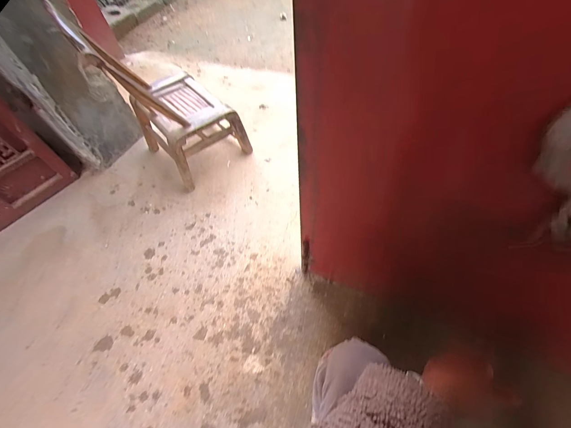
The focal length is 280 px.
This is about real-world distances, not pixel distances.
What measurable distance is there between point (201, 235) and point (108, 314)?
398mm

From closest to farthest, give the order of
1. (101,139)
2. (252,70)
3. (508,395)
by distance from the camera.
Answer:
(508,395), (101,139), (252,70)

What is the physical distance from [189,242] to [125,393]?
19.30 inches

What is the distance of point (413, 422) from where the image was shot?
30.9 centimetres

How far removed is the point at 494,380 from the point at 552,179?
0.739 metres

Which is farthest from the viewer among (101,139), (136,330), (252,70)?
(252,70)

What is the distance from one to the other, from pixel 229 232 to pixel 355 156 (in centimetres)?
54.3

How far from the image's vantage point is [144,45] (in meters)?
2.162

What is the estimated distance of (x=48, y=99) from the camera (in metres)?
1.066

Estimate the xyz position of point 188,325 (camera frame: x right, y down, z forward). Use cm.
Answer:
(-31.0, 35.6, 91.9)

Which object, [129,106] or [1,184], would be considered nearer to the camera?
[1,184]

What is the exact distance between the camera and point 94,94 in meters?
1.178

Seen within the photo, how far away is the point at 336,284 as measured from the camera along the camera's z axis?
94.3 cm

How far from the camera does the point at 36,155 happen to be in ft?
3.943

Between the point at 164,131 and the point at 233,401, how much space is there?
3.152 feet

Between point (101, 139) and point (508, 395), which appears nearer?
point (508, 395)

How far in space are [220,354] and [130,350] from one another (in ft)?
0.938

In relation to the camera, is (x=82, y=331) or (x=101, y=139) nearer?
(x=82, y=331)

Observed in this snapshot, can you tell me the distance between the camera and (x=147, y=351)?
887 mm

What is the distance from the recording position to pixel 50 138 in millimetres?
1370

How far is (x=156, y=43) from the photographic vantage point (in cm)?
217.8

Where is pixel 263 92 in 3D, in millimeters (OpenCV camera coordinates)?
(-128, -710, 1636)

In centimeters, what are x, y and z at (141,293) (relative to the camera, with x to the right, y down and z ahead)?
(-50.2, 27.7, 99.8)
